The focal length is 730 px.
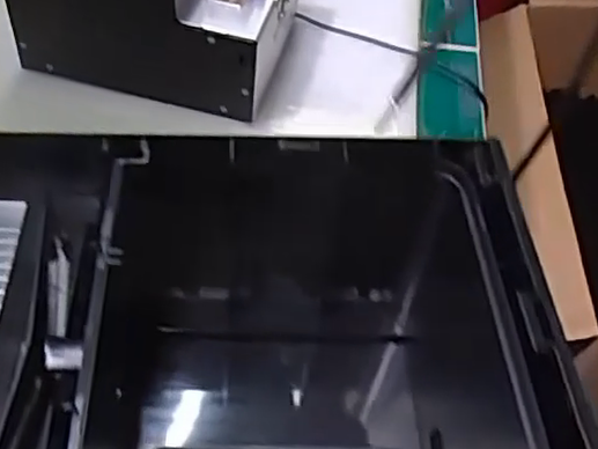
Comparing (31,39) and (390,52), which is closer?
(31,39)

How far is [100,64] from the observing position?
496 millimetres

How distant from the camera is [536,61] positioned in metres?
1.236

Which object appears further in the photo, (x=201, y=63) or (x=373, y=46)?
(x=373, y=46)

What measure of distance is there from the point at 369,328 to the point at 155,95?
226mm

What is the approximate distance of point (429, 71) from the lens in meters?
0.562

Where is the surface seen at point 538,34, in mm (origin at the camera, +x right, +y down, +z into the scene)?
(382, -307, 1195)

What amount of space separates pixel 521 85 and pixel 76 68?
3.037 feet

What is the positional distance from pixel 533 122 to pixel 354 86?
2.749ft

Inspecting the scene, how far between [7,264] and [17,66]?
0.286 metres

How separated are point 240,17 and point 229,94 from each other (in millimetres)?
54

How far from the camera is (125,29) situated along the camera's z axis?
1.535 feet

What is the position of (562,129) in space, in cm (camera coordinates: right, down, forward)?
(45.8, -17.0, 132.5)

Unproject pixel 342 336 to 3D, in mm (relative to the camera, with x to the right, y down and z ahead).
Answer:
(23, 60, 411)

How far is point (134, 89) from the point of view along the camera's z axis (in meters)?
0.510

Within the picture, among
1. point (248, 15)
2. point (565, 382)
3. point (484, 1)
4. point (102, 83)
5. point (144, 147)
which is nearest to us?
point (565, 382)

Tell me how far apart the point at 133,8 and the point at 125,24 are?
0.051 feet

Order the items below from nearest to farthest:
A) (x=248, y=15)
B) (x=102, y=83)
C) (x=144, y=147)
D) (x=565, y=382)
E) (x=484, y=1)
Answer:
(x=565, y=382), (x=144, y=147), (x=248, y=15), (x=102, y=83), (x=484, y=1)

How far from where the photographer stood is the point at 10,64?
528mm

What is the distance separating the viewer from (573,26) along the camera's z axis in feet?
3.910

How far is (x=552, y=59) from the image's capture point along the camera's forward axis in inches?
48.68

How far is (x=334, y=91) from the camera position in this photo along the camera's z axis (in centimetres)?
54.1

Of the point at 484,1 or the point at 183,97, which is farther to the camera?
the point at 484,1
